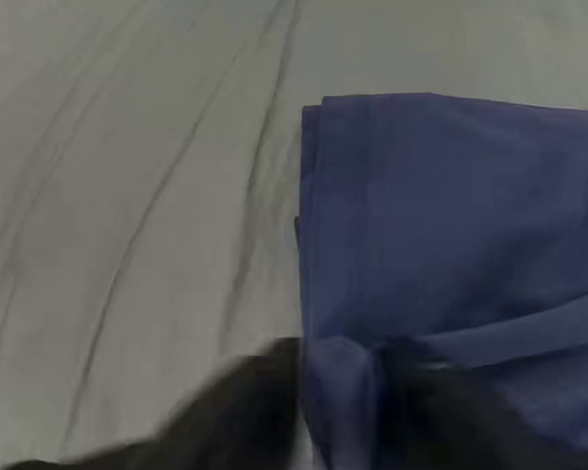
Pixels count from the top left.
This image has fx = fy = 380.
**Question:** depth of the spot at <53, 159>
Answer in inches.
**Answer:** approximately 7.1 inches

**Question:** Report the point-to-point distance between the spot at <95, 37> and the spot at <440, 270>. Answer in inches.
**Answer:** approximately 9.6 inches

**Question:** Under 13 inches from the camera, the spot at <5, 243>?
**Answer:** yep

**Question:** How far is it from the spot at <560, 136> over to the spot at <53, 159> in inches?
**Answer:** approximately 10.5 inches

